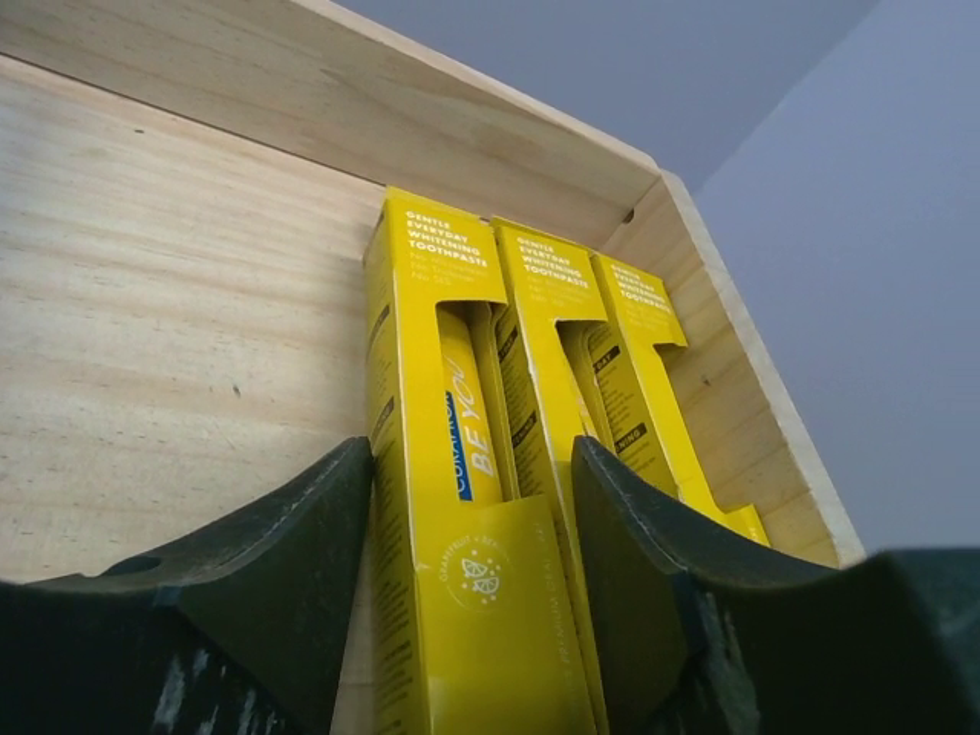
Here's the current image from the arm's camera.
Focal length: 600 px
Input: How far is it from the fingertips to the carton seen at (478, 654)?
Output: 4.9cm
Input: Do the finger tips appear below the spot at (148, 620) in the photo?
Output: no
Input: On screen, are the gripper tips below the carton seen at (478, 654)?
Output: no
